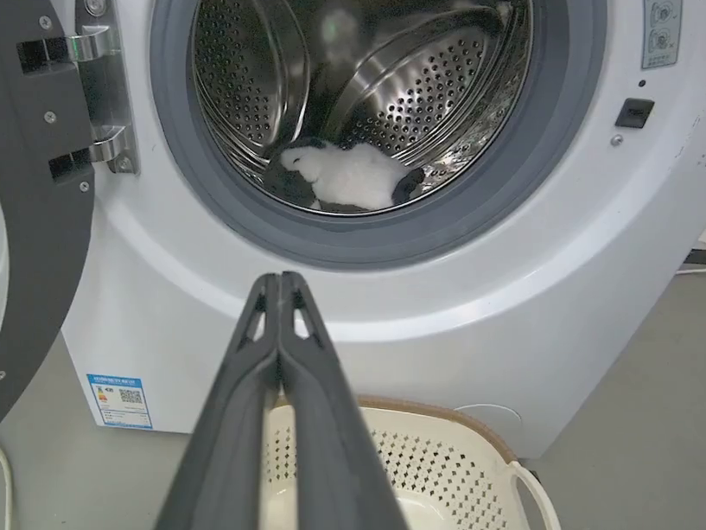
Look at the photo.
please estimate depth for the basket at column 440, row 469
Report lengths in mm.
539 millimetres
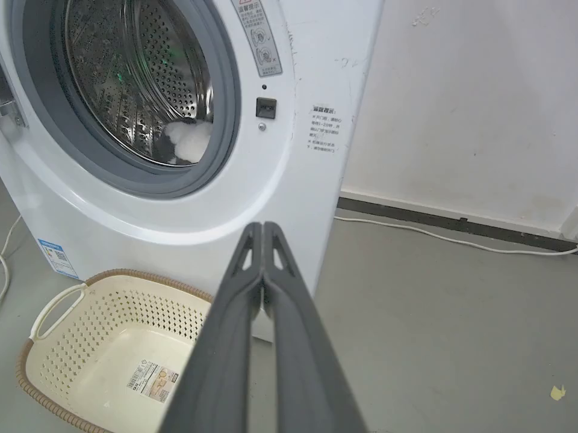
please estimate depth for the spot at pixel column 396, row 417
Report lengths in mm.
531 millimetres
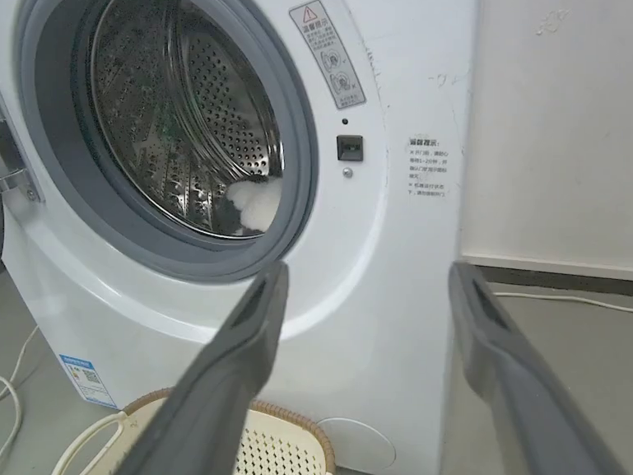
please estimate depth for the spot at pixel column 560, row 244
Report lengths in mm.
807 millimetres
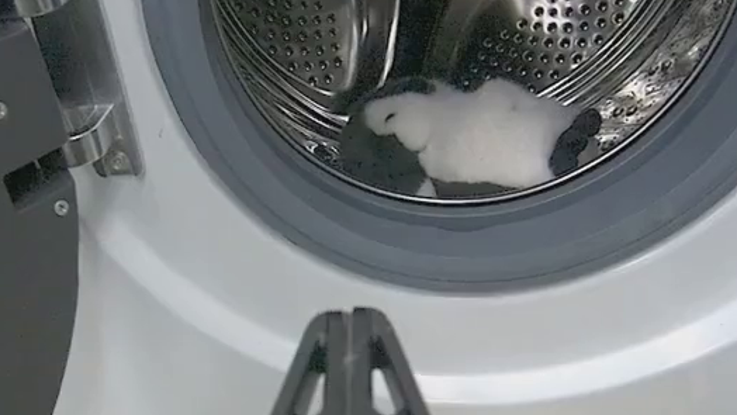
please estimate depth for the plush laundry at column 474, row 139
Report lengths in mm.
544 millimetres
